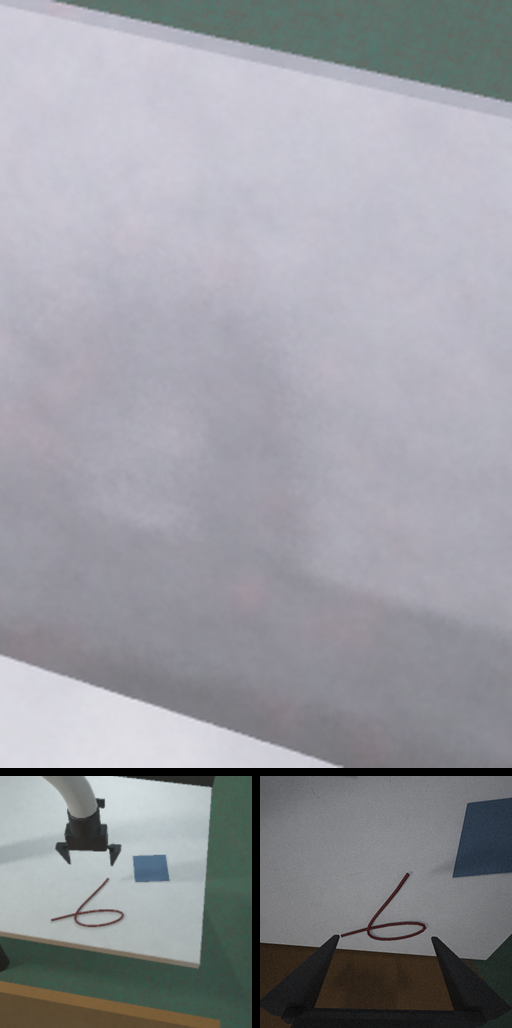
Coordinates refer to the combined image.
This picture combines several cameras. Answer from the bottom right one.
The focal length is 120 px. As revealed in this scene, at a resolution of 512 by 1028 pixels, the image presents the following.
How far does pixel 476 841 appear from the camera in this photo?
18.5 centimetres

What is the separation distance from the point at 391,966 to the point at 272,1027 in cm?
39.1

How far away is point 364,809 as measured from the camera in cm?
16.7

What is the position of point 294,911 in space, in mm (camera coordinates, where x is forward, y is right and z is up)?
(260, -196, -21)

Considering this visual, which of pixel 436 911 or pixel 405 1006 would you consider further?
pixel 405 1006

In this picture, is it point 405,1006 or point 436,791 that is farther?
point 405,1006

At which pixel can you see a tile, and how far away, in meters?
[485, 839], 0.184 meters

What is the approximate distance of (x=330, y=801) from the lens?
0.16m

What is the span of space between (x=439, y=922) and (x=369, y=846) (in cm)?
22.1

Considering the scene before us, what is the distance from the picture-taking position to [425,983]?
48.4 centimetres

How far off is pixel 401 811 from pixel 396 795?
0.064 ft

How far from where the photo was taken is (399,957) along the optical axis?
569mm

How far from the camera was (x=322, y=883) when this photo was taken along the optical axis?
8.87 inches

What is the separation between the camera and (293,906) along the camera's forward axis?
253mm

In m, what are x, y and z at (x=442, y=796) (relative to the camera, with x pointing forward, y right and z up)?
(0.160, 0.074, 0.139)

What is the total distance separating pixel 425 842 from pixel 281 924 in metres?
0.34

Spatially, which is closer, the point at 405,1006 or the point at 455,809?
the point at 455,809

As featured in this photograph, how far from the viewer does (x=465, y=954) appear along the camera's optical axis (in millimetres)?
343
